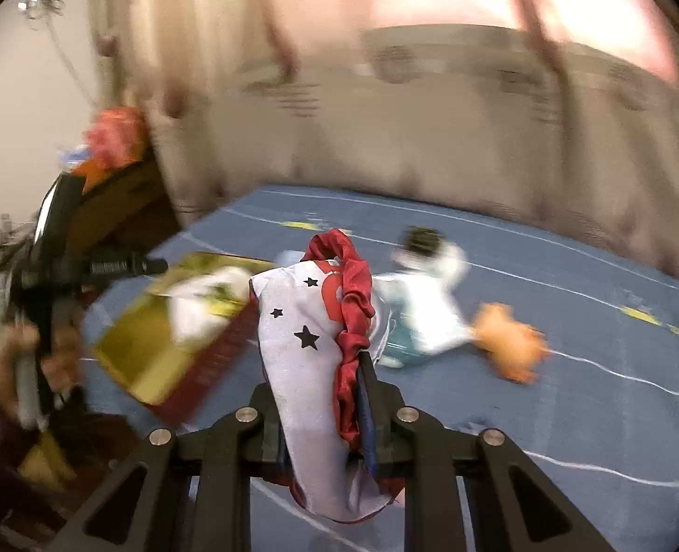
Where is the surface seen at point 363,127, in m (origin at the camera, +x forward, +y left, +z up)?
(0.507, -0.049, 0.289)

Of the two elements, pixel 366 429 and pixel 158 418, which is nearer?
pixel 366 429

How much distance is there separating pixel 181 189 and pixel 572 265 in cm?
99.1

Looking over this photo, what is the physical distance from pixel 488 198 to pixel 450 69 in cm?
24.3

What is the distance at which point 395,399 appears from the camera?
0.286 feet

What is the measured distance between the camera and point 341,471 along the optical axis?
83 millimetres

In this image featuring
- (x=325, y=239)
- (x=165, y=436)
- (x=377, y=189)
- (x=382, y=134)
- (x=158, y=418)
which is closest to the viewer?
(x=165, y=436)

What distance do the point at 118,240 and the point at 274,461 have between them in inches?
42.22

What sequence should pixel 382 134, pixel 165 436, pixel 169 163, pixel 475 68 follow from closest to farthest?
1. pixel 165 436
2. pixel 475 68
3. pixel 382 134
4. pixel 169 163

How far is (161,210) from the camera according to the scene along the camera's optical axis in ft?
2.992

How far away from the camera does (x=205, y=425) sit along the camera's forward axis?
23.2 cm

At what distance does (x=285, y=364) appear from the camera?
9.8 centimetres

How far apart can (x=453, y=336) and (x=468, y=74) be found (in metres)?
0.413

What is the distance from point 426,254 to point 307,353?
0.291 metres

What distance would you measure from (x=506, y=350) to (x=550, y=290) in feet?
0.564

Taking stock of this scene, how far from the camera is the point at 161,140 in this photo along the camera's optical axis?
2.150 ft

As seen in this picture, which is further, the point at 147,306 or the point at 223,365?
the point at 147,306

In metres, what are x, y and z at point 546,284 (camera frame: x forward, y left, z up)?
(0.327, -0.292, -0.009)

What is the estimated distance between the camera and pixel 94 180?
762 mm

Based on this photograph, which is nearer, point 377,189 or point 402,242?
point 402,242

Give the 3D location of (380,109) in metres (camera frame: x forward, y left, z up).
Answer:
(0.467, -0.079, 0.309)

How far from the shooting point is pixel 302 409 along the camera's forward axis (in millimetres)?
87

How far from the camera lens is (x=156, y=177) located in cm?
84.5
